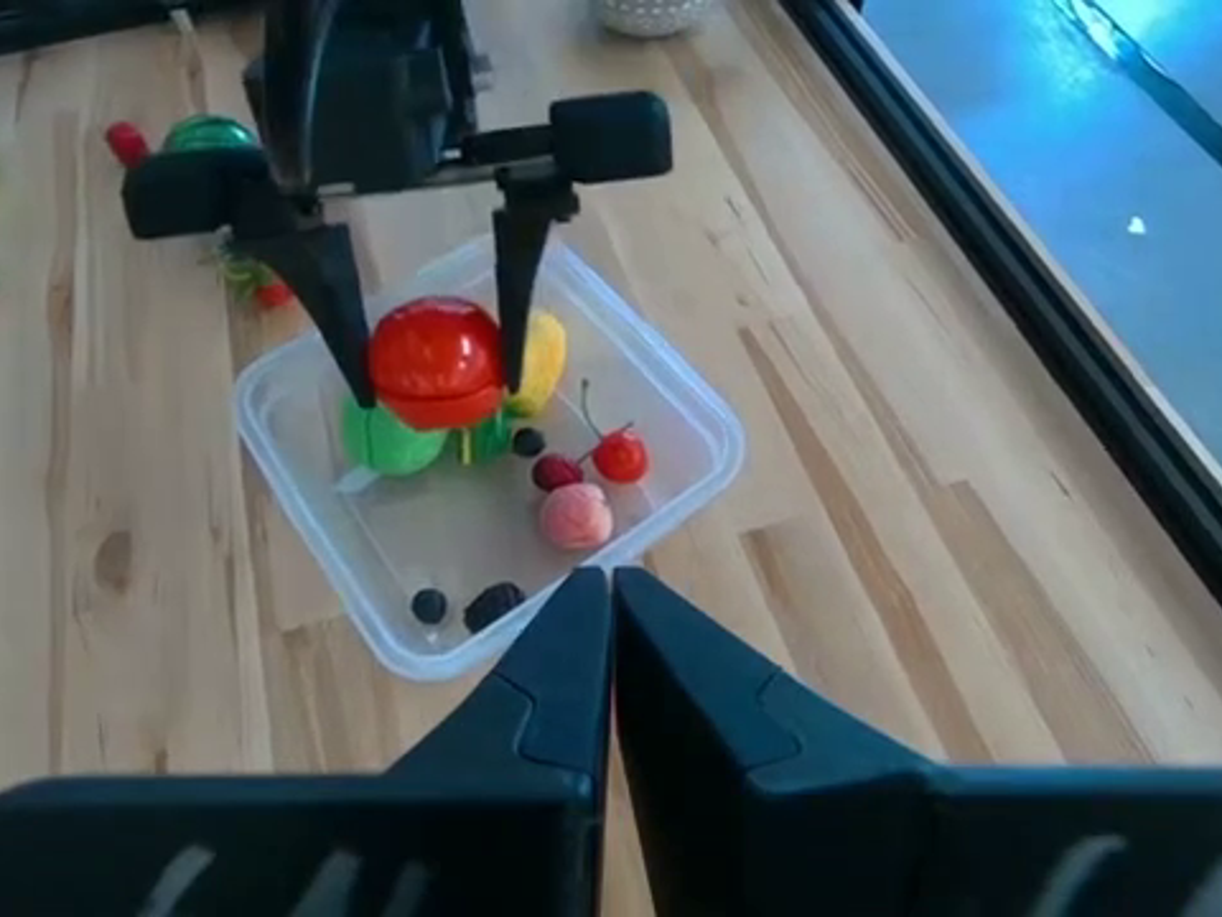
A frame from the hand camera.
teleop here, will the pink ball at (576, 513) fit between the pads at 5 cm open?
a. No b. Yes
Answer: b
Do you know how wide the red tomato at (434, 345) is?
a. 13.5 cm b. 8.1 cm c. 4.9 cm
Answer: c
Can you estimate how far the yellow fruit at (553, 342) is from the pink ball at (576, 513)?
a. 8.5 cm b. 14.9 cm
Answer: a
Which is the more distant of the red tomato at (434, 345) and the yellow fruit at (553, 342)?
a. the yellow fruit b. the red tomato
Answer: a
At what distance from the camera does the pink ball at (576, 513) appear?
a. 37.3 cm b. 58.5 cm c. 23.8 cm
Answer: a
